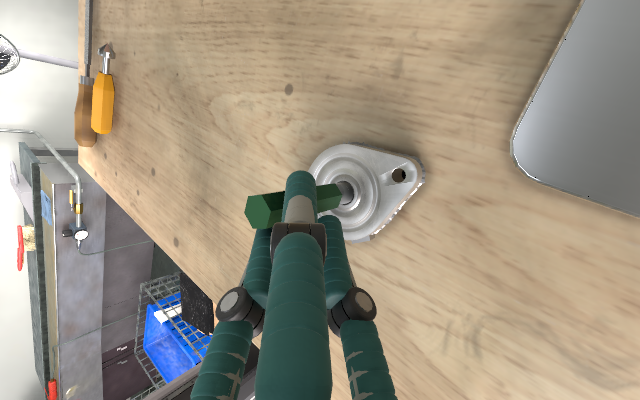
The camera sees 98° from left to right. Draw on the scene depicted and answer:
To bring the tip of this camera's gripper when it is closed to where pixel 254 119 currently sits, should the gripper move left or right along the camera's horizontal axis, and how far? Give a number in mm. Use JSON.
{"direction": "left", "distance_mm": 49}

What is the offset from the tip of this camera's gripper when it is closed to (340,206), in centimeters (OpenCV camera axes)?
(2.3, -0.8, 5.4)

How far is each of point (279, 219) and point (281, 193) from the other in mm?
12

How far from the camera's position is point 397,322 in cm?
19.1

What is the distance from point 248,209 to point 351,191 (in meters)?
0.075

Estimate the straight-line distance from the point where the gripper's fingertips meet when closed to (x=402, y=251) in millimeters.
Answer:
85

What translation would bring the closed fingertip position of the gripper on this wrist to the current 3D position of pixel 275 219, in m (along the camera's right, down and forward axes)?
(-0.010, -0.004, -0.010)

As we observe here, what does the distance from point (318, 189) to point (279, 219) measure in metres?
0.035

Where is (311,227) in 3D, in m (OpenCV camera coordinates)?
(-0.003, 0.008, 0.084)

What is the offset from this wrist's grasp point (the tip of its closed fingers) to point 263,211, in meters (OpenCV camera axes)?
(-0.015, -0.007, -0.013)

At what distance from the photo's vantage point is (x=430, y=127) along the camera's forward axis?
0.164 meters

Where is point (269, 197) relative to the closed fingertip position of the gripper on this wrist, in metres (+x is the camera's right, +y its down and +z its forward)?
(-0.013, -0.013, -0.011)

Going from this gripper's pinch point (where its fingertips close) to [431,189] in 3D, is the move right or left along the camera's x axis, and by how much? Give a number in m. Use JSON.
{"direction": "right", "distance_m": 0.077}

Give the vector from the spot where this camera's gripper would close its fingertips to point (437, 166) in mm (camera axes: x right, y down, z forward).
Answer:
(79, -32, 33)

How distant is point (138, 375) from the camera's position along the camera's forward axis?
221.0cm

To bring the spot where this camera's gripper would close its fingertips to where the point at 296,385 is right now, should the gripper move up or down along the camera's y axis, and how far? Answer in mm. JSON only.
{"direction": "down", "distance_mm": 17}

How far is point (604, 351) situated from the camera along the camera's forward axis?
13.2 centimetres

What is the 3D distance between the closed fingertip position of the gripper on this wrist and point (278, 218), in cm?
1.3

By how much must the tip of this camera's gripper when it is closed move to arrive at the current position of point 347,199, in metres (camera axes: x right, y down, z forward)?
(0.027, -0.012, 0.044)

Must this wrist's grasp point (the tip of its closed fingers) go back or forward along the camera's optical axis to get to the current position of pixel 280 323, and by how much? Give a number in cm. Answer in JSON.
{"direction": "back", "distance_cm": 7.8}
